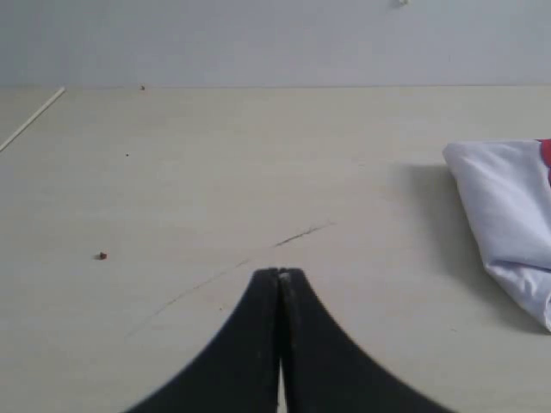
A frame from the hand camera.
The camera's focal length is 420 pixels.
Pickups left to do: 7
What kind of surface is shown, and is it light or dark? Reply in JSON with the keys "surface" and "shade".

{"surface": "flat tabletop", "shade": "light"}

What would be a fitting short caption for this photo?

Gripper over a mostly bare tabletop

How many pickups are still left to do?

7 pickups

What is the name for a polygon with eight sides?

An octagon

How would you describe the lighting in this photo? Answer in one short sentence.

The lighting is soft and fairly even.

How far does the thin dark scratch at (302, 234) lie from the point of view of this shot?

Around 15.4 inches

